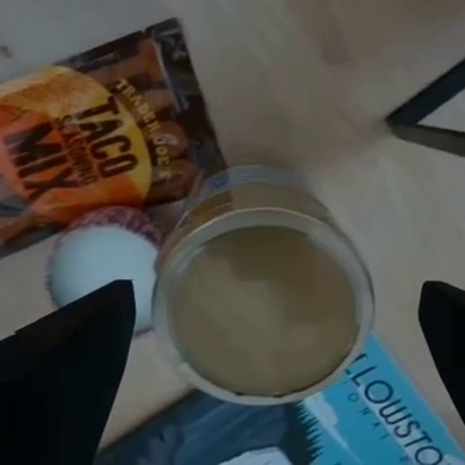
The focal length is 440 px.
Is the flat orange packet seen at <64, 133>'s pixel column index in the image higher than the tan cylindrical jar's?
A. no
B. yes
A.
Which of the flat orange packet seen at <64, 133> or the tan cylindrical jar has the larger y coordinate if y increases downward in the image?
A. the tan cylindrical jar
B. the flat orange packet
A.
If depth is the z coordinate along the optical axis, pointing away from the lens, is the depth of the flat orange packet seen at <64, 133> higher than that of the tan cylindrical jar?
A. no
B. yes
B.
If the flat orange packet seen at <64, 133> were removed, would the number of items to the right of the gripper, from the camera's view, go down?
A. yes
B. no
B.
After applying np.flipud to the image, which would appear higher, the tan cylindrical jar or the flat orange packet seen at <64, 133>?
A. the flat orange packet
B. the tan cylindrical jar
B.
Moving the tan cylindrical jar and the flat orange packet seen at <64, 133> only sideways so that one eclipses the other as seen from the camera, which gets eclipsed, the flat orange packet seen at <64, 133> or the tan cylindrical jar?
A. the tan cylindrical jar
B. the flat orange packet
B.
